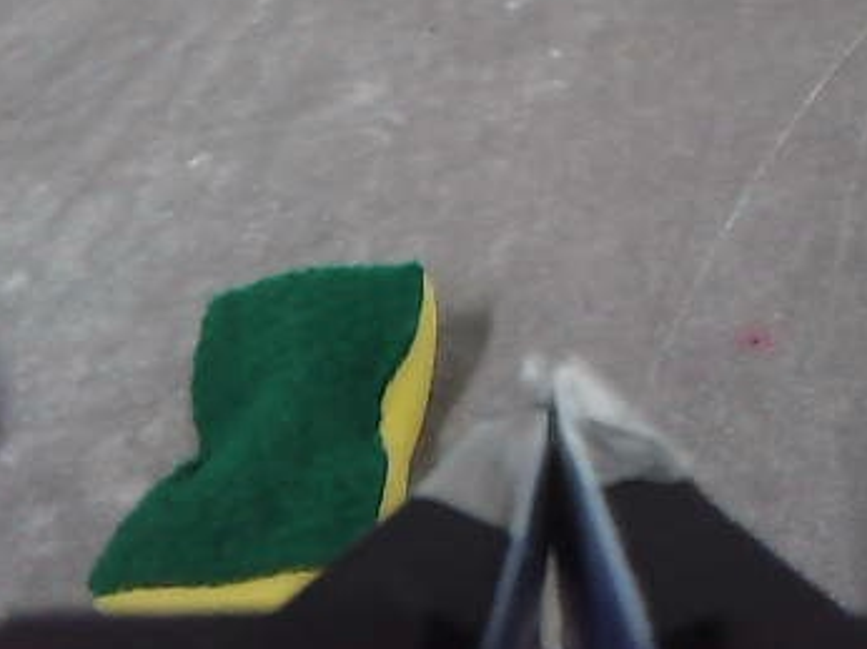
The sponge near (x=314, y=362): still ahead of the fingertips after they advance 2 inches in the direction they face? (yes/no)

Yes

Does the sponge near (x=314, y=362) lie on the left-hand or right-hand side of the gripper?

Left

